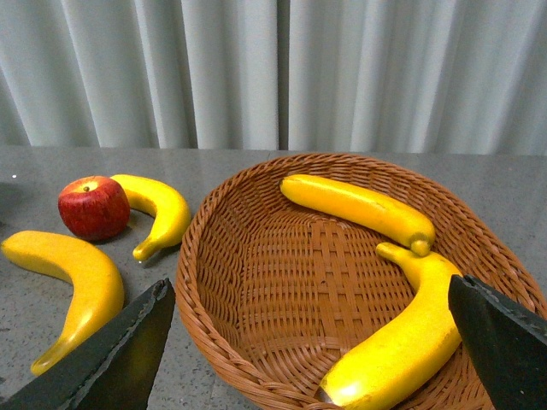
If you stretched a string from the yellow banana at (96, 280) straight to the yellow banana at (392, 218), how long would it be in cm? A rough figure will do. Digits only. 28
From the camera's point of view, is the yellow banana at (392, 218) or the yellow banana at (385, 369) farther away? yellow banana at (392, 218)
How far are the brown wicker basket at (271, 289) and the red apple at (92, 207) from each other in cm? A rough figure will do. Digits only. 21
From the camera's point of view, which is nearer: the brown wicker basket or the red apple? brown wicker basket
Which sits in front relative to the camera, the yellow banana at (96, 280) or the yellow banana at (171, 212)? yellow banana at (96, 280)
